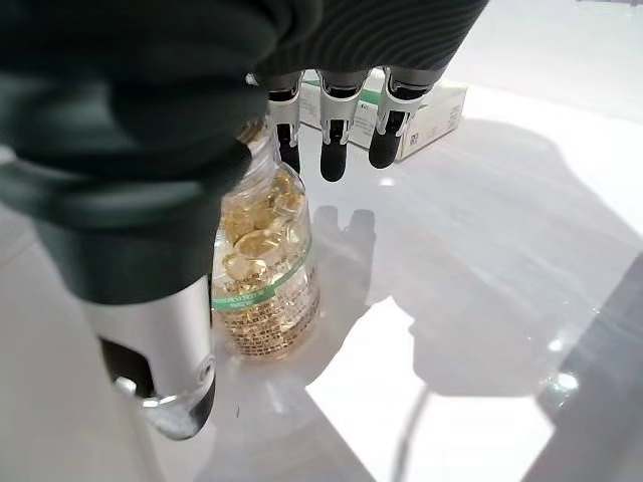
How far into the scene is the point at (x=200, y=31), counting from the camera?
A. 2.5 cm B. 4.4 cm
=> B
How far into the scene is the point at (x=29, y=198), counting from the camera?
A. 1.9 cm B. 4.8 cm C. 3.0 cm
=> B
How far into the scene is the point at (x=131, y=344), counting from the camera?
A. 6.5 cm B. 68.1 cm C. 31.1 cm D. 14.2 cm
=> A
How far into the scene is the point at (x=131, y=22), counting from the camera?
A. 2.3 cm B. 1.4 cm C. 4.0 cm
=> C
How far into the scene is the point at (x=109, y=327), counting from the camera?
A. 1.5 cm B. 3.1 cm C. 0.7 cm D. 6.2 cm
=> D
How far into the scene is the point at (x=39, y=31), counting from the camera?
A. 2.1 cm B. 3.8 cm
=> B
